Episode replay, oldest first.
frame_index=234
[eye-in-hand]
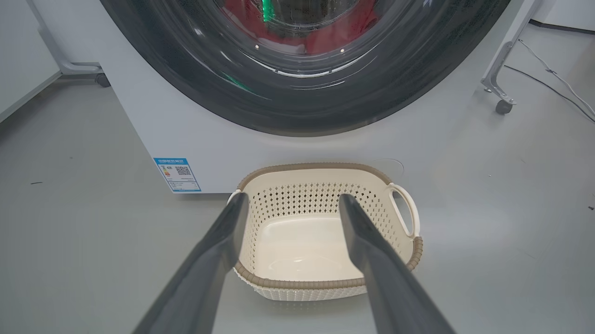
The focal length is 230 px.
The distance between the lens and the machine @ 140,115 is 315 mm.
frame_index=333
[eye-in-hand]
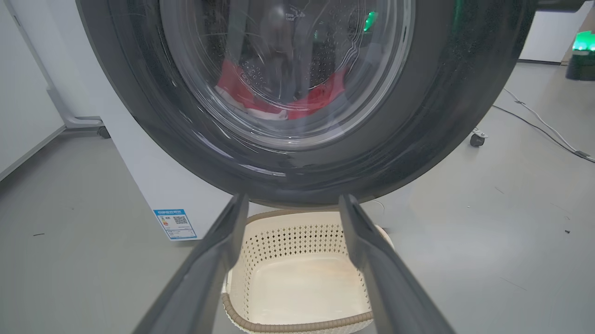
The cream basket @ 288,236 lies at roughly 478 mm from the camera.
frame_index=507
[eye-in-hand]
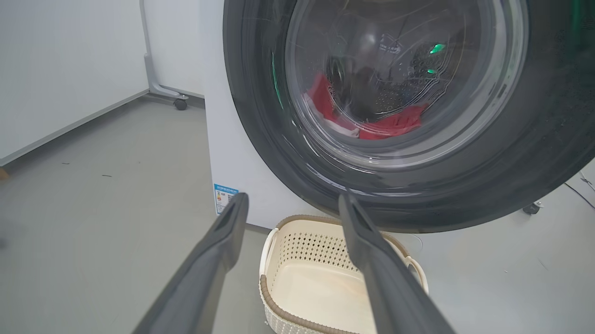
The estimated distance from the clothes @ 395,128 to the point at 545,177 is 208 mm.
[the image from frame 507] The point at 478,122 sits 321 mm from the camera.
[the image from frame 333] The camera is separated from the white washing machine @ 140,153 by 338 mm.
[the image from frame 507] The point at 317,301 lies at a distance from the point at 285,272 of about 92 mm.
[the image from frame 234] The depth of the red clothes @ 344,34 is 310 mm.
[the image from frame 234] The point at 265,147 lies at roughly 391 mm from the camera.
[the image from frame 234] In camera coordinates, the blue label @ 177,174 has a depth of 405 mm.
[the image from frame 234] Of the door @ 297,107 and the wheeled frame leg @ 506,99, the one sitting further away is the wheeled frame leg.
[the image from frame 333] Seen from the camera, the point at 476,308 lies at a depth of 481 mm.
